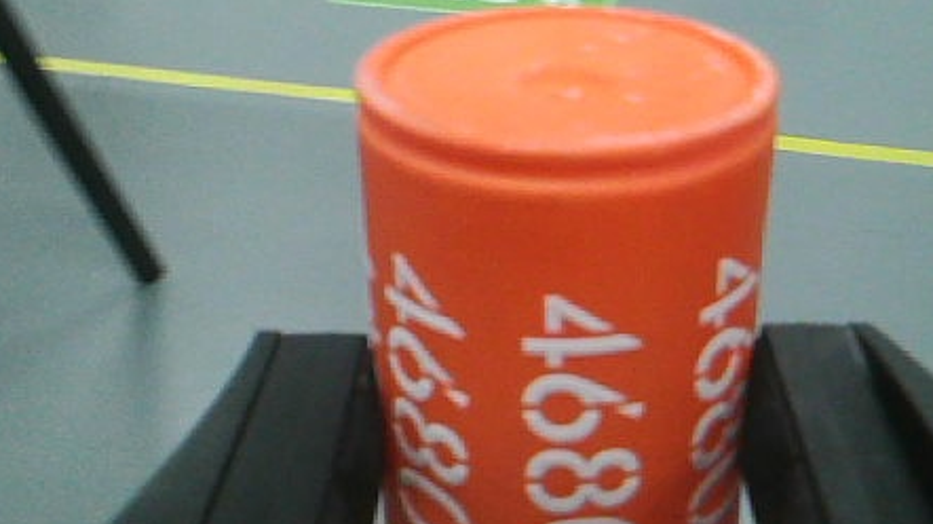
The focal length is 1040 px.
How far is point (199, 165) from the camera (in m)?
2.114
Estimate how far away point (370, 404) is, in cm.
10.7
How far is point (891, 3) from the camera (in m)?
2.671
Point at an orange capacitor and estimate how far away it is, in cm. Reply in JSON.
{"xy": [566, 163], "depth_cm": 8.9}
